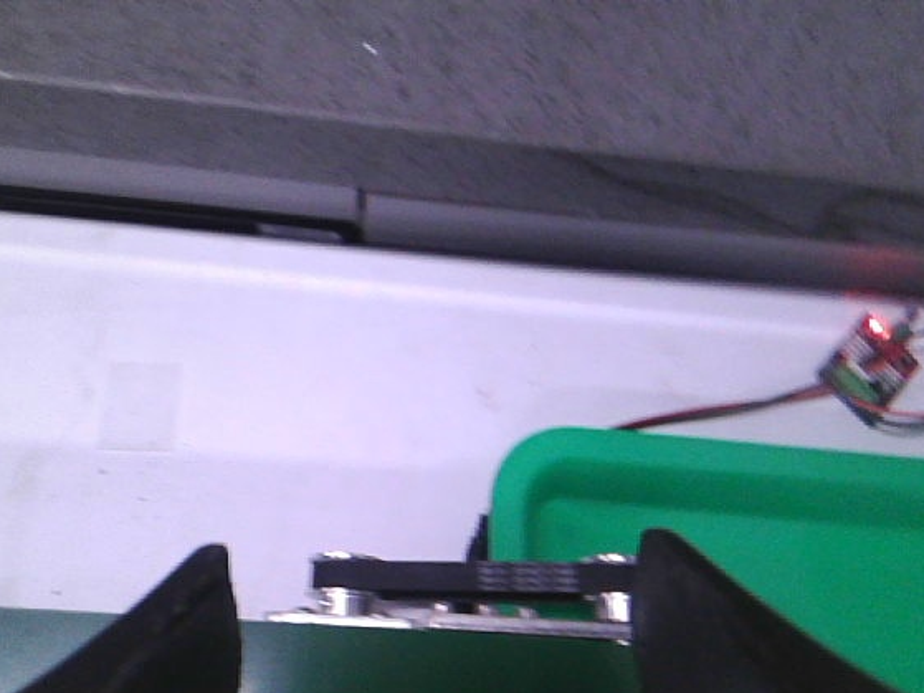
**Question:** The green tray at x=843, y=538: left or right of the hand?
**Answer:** right

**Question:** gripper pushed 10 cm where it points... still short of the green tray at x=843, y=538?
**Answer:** yes

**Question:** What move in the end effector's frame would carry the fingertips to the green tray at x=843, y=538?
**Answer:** right: 17.5 cm, down: 11.9 cm, forward: 21.2 cm

